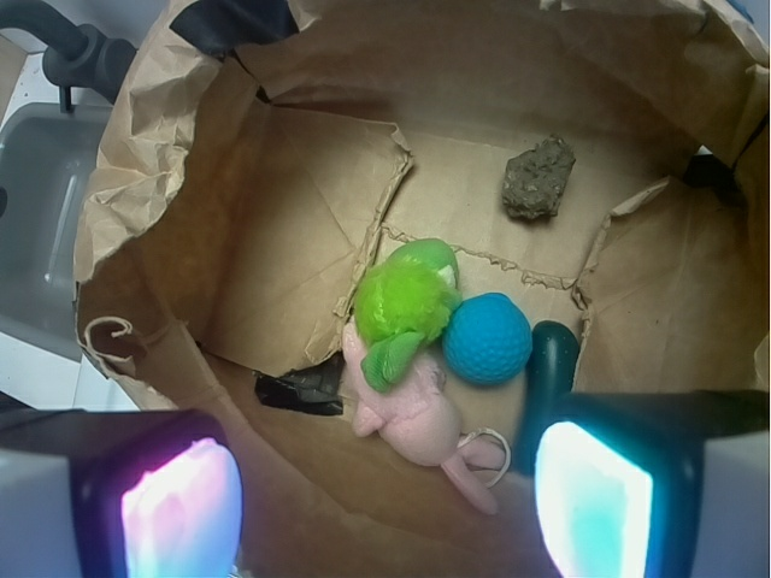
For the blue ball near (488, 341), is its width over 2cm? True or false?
true
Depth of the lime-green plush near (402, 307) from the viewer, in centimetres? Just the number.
16.0
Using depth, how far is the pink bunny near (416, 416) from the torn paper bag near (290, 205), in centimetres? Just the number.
13.6
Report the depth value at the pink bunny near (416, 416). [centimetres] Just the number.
17.5
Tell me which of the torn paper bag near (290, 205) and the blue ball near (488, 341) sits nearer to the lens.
blue ball
